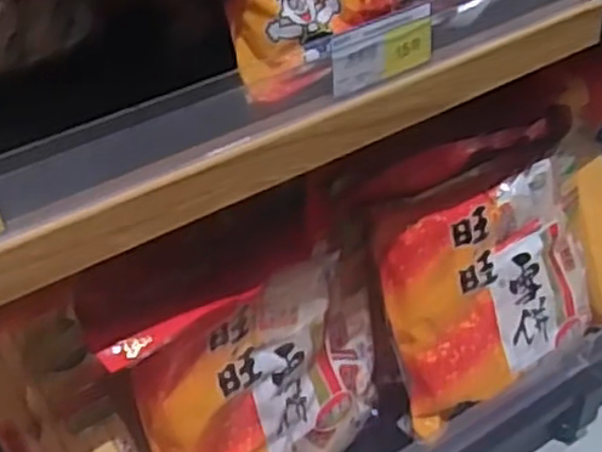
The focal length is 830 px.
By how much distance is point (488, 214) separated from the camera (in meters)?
0.687

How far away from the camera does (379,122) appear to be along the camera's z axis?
21.03 inches

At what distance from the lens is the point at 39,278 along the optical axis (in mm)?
453

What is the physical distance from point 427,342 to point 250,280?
7.37 inches

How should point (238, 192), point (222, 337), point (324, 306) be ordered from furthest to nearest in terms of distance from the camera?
point (324, 306), point (222, 337), point (238, 192)

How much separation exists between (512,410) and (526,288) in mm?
120

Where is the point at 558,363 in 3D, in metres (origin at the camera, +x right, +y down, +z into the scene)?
(0.248, 0.132, 0.769)

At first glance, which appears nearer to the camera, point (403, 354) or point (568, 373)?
point (403, 354)

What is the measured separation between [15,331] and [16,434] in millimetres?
75

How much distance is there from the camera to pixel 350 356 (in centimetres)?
73.2

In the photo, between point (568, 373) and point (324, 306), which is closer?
point (324, 306)

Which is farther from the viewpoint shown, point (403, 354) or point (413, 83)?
point (403, 354)

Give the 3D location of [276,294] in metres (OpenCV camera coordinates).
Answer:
(-0.018, 0.053, 0.616)

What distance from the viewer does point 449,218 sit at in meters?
0.675

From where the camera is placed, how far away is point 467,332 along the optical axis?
2.322 ft

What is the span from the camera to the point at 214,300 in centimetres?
58.1

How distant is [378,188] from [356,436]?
23.5 cm

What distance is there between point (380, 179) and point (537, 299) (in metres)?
0.187

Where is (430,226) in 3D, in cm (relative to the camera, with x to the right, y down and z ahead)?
(10.6, 0.2, 67.1)

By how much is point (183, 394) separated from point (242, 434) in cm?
7.7

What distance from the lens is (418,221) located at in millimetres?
670

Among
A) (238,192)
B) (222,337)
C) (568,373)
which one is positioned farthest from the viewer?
(568,373)

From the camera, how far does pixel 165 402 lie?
589 millimetres
